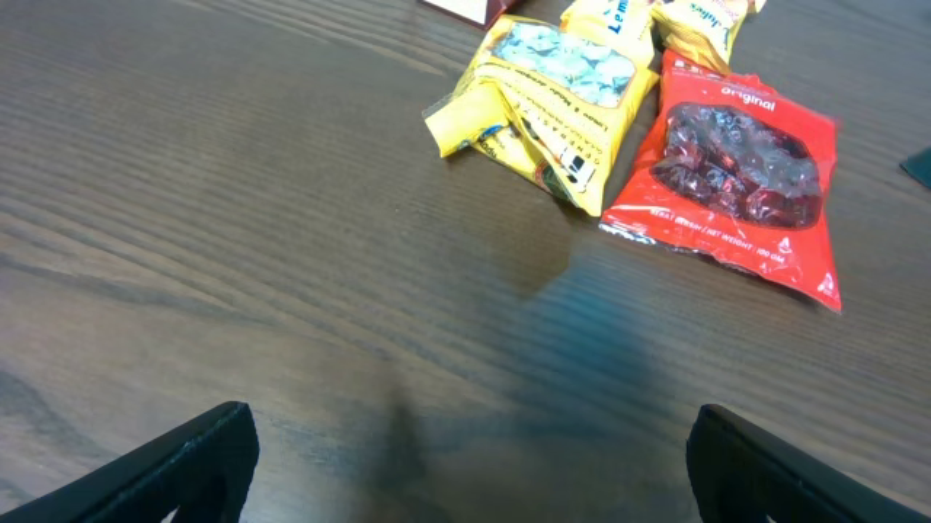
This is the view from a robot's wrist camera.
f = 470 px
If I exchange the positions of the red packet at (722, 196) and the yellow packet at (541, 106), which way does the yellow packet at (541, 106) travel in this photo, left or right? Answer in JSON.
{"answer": "right"}
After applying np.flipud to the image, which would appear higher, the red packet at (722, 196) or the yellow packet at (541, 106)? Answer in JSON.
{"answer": "the red packet"}
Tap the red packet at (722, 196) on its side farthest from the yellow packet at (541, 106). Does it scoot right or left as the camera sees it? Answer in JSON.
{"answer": "left"}
